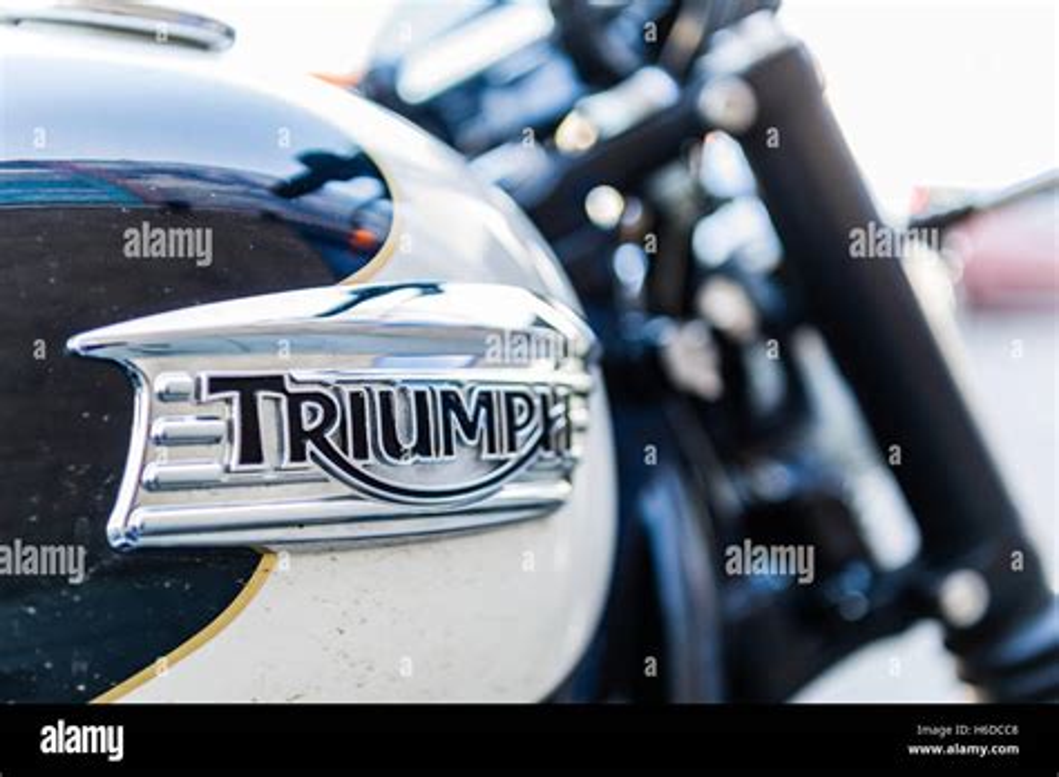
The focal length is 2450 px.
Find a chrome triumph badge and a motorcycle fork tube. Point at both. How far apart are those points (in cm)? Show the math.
Chrome triumph badge: at (347, 414), depth ~ 89.0 cm
Motorcycle fork tube: at (865, 307), depth ~ 109.7 cm
Offset in the image plane ~ 22.2 cm
Depth offset = 109.7 - 89.0 = 20.7 cm
Straight-line distance = sqrt(offset in the image plane**2 + depth offset**2) = sqrt(22.2**2 + 20.7**2) = 30.4 cm
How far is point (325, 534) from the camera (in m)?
0.888
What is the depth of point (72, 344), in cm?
86.6
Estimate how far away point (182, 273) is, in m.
0.880
